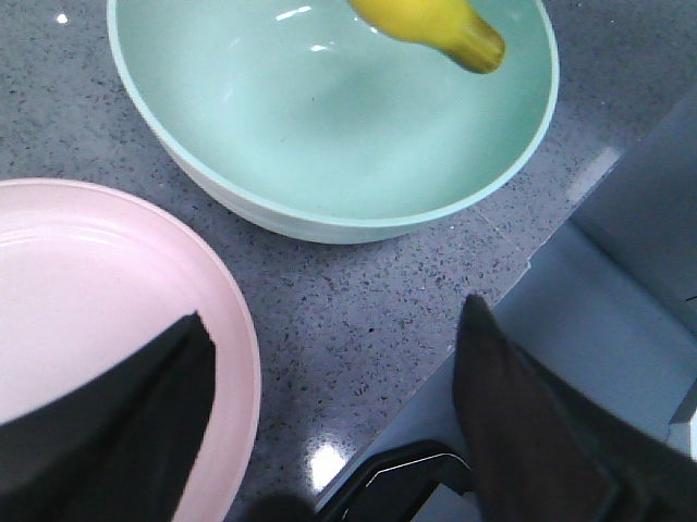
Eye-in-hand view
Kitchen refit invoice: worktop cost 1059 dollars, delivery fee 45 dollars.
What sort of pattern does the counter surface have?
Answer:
Fine dark and light speckles
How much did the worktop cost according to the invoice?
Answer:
1059 dollars
Estimate depth: the point at (327, 119). Report lengths in millimetres.
Answer:
307 mm
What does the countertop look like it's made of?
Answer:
Stone, perhaps granite
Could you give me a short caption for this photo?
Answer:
A yellow banana-like object at a mint green bowl, beside a pink plate on a speckled grey counter.
